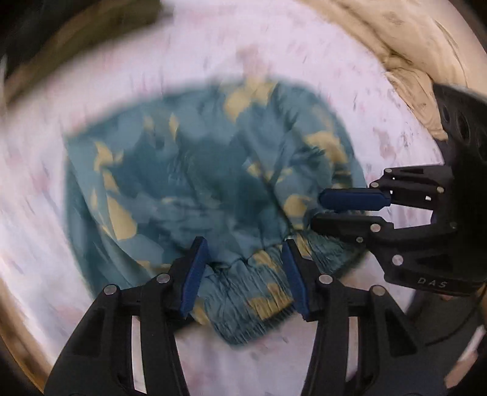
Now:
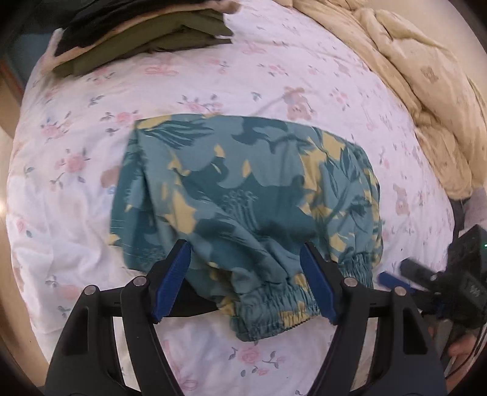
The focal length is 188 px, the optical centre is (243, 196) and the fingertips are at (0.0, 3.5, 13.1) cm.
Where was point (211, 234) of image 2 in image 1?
[154, 230]
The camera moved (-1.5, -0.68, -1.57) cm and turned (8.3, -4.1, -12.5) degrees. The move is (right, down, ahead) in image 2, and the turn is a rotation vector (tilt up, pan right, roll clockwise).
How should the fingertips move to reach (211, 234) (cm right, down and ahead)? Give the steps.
Match in image 1: (154, 230)
Lens distortion: too large to triangulate
Estimated depth ≈ 12.0 cm
Right of the camera = (x − centre x) × depth / focal length = (211 − 243) × 12.0 / 188 = -2.0 cm
Down from the camera = (y − centre y) × depth / focal length = (234 − 196) × 12.0 / 188 = 2.4 cm
From the fingertips = (right, down, depth) − fingertips = (-2.0, 2.4, 12.0) − (0.0, 3.5, 13.1) = (-2.0, -1.1, -1.1) cm
Is that point where the fingertips would close? maybe
